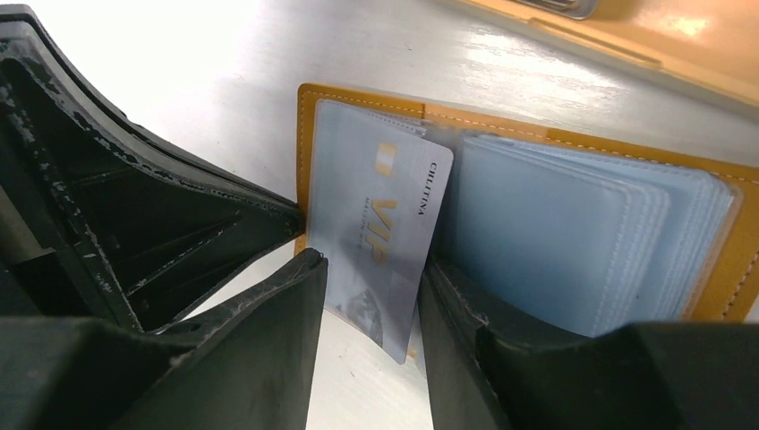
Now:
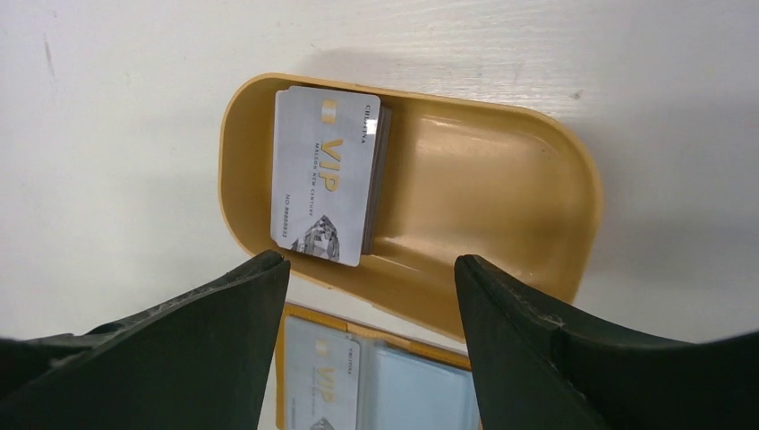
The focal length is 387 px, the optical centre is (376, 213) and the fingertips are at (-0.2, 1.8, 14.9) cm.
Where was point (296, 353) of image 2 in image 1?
[344, 165]
